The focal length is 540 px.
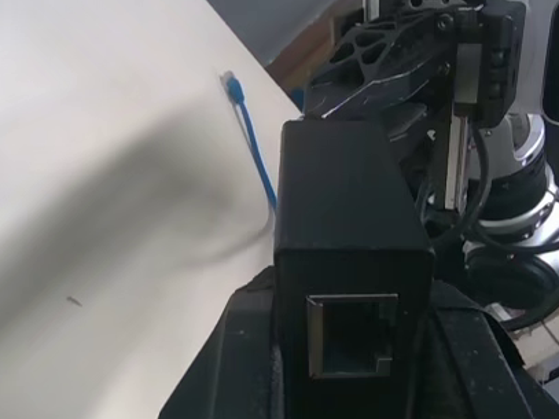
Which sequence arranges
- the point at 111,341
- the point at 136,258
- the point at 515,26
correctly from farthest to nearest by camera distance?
1. the point at 136,258
2. the point at 111,341
3. the point at 515,26

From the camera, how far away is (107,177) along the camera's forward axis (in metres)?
0.288

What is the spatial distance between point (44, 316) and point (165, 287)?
7.2cm

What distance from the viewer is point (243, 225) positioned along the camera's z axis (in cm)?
37.3

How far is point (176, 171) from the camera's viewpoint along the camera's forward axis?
1.146ft

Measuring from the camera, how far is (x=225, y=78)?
543 mm

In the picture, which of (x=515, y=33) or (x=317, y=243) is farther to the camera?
(x=515, y=33)

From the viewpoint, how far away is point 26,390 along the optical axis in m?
0.175

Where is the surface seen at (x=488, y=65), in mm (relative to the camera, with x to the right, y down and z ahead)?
(64, -44, 167)

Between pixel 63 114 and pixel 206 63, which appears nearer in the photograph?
pixel 63 114

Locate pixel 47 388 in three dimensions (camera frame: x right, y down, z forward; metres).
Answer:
(-0.079, 0.061, 0.182)

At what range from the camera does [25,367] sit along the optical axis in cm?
18.0

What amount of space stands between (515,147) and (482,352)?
25.9cm

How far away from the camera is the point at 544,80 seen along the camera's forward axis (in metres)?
0.170

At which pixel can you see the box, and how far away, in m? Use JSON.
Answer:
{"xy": [349, 324], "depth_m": 0.070}

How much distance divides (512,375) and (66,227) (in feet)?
0.707

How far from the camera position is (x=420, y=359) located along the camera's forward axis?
7.2cm
